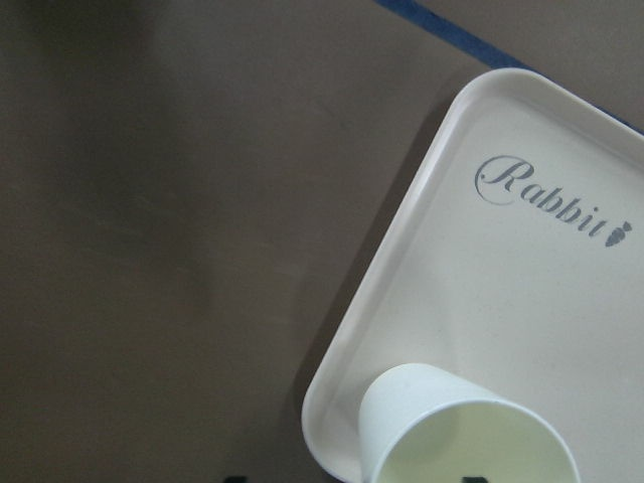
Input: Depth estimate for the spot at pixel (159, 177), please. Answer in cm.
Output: 22.8 centimeters
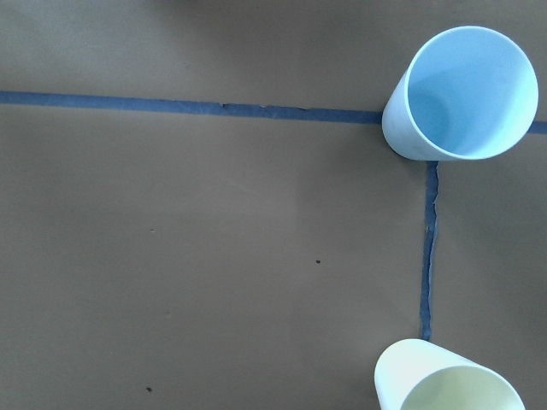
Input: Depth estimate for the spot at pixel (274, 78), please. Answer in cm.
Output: 30.2 centimeters
